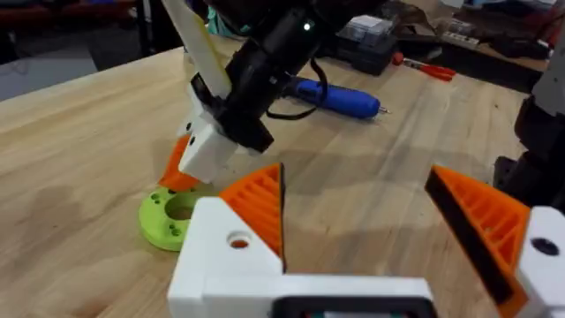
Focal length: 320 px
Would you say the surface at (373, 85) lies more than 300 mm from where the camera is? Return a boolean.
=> true
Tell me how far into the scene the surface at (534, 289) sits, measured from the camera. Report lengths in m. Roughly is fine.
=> ~0.10 m
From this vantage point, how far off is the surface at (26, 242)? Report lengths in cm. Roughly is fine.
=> ~32 cm
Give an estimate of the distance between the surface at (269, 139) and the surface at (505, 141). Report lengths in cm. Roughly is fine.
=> ~53 cm
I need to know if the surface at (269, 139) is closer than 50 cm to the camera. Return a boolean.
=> true
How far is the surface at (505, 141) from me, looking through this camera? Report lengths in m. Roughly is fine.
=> ~0.61 m
